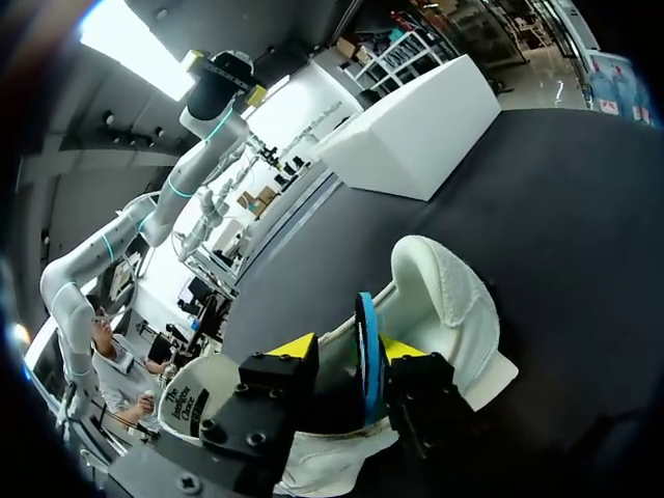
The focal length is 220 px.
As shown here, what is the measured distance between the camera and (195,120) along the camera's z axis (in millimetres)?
305

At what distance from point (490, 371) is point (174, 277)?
577.7 cm

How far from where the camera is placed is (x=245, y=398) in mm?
61

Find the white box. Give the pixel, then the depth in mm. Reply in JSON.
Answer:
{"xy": [415, 135], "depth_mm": 261}

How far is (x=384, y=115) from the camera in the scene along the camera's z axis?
23.8cm

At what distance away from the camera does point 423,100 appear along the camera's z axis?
242mm

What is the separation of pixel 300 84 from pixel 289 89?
0.25m

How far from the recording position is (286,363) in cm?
8.1

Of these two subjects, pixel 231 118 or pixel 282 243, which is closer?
pixel 231 118

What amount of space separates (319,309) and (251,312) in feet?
1.13

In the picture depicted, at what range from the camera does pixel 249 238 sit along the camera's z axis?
4.10 m

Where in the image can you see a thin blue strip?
(371, 357)

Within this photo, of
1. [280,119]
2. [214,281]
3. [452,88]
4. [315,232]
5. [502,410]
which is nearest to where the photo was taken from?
[502,410]

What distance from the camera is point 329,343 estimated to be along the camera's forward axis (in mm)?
130

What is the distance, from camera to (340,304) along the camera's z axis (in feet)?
1.00

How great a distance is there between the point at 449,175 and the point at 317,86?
4.89 meters

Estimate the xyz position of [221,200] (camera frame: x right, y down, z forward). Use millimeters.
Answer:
(-1205, -521, 1788)

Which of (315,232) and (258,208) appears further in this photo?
(258,208)

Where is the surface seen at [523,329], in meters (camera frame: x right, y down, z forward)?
(0.131, 0.055, 0.117)
